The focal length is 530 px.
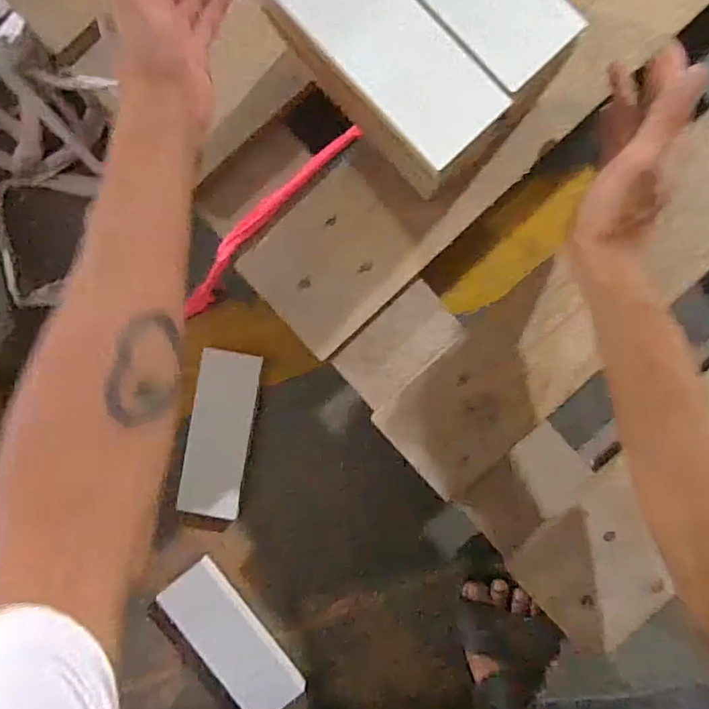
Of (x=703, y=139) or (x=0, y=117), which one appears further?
(x=0, y=117)

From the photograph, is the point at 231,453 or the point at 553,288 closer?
the point at 553,288

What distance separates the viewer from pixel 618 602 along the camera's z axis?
453mm

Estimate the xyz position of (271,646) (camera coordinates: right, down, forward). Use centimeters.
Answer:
(-8.9, 31.7, 62.7)

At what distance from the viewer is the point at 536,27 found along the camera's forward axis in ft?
1.026

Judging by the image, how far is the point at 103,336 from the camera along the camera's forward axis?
302 millimetres

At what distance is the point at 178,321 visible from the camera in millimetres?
337

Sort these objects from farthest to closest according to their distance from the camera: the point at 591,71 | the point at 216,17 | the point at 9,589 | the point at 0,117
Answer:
the point at 0,117, the point at 591,71, the point at 216,17, the point at 9,589

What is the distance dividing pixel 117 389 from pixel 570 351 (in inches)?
13.58

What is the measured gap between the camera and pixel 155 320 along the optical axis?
1.046ft

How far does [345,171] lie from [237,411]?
0.295 m

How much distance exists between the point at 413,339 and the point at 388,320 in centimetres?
2.9

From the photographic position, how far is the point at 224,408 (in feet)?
1.957

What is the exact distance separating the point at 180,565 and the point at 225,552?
48mm

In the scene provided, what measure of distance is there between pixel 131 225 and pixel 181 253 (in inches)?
1.38

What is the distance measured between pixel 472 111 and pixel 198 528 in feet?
1.727

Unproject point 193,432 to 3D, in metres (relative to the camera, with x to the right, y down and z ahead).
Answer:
(-0.175, 0.081, 0.605)

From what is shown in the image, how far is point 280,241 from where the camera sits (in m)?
0.449

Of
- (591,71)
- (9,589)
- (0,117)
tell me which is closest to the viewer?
(9,589)

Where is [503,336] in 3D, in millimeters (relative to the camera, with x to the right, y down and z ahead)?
(127, -17, 445)

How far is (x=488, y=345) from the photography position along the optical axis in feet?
1.463

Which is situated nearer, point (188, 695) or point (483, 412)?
point (483, 412)

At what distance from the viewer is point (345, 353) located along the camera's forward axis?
18.87 inches
